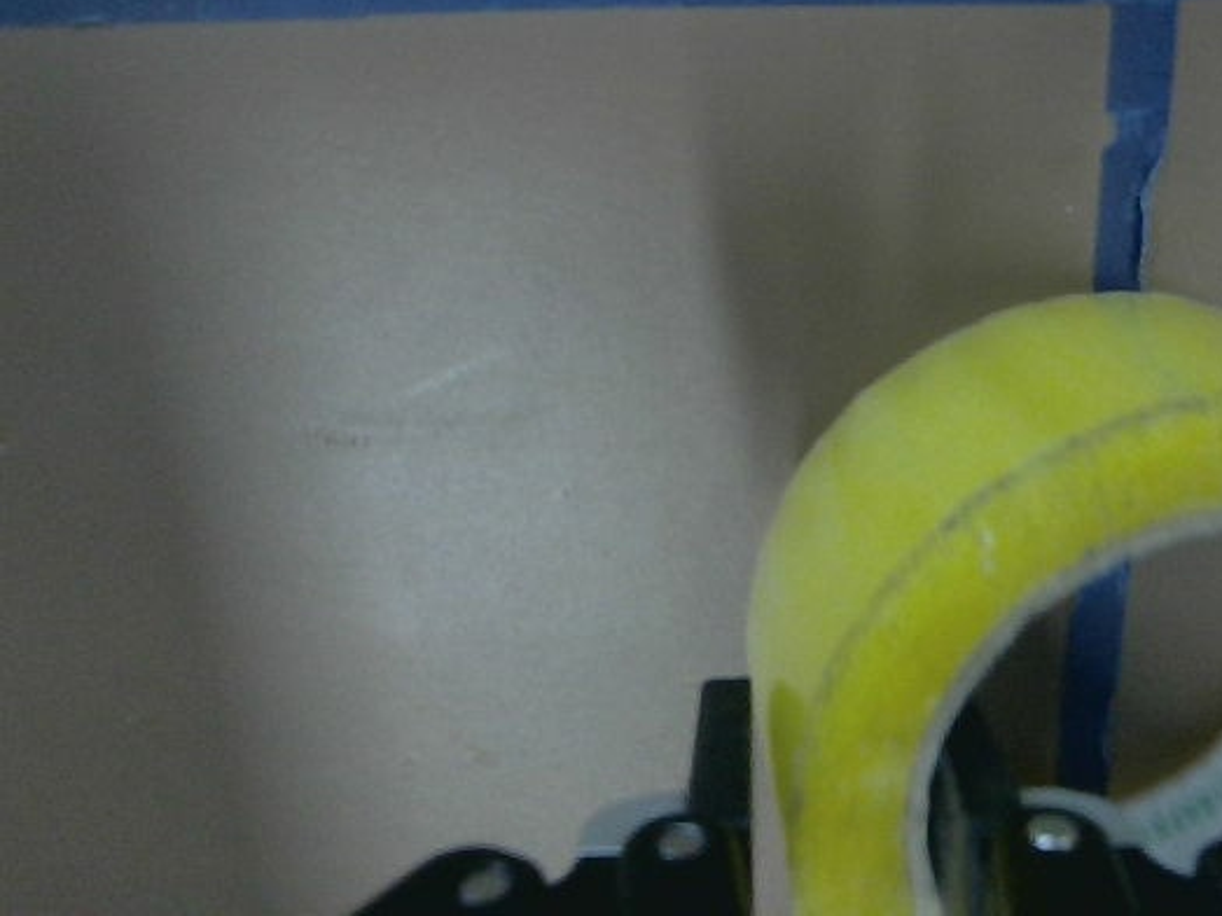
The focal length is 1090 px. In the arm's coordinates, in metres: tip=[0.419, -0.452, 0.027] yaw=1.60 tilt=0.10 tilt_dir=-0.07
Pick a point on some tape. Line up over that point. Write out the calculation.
Tape: pixel (1082, 435)
Where the gripper would land: (833, 749)
Error right in the picture ≈ 0.030 m
Error up in the picture ≈ 0.053 m
Picture right, in the arm's axes = (cos(yaw), sin(yaw)) = (cos(1.60), sin(1.60)) = (-0.029, 1.000)
Picture up, in the arm's axes = (-sin(yaw), cos(yaw)) = (-1.000, -0.029)
Move = error right × picture right + error up × picture up = 0.030 × (-0.029, 1.000) + 0.053 × (-1.000, -0.029) = (-0.054, 0.028) m
Target = tip + move = (0.419, -0.452) + (-0.054, 0.028) = (0.365, -0.424) m
Distance to move = √((-0.054)² + 0.028²) = 0.061 m
Already lined up (within 0.02 m)? 0.061 ≥ 0.02, so no
